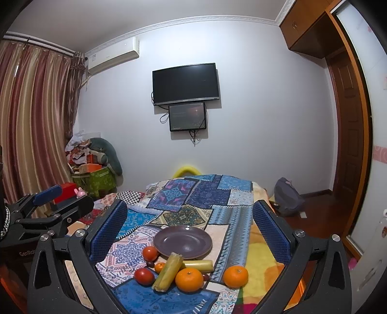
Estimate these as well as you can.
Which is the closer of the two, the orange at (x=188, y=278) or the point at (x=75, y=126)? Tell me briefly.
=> The orange at (x=188, y=278), I think.
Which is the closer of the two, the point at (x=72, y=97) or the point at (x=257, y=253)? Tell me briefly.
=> The point at (x=257, y=253), I think.
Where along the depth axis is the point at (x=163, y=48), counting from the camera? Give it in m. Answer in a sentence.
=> The point at (x=163, y=48) sits about 1.47 m away.
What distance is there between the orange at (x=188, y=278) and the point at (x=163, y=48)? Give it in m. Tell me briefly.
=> About 2.09 m.
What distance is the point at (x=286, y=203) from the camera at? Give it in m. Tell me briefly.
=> Maybe 1.33 m.
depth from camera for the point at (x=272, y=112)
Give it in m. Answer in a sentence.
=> Its depth is about 1.45 m.
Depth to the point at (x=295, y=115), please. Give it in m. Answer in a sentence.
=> It's about 1.40 m away.
